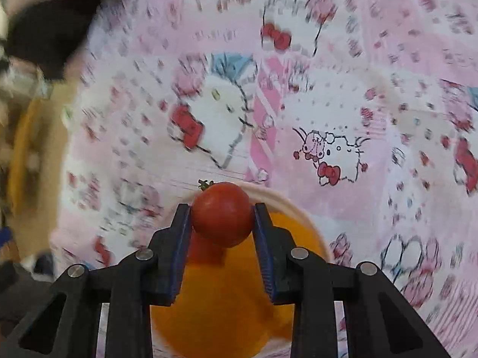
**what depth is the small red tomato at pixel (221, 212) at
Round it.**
Roughly 11 cm.

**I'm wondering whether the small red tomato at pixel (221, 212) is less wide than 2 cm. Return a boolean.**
False

